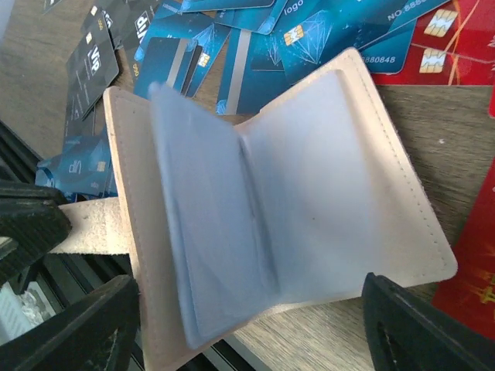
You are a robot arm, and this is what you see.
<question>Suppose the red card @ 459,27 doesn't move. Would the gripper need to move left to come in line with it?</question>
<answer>nope</answer>
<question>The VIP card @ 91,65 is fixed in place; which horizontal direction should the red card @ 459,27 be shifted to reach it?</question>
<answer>left</answer>
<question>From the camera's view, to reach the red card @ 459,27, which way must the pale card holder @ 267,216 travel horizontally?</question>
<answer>right</answer>
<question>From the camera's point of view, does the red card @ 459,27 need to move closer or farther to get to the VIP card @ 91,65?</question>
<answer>farther</answer>
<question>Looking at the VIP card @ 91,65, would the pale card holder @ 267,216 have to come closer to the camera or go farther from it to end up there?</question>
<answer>farther</answer>
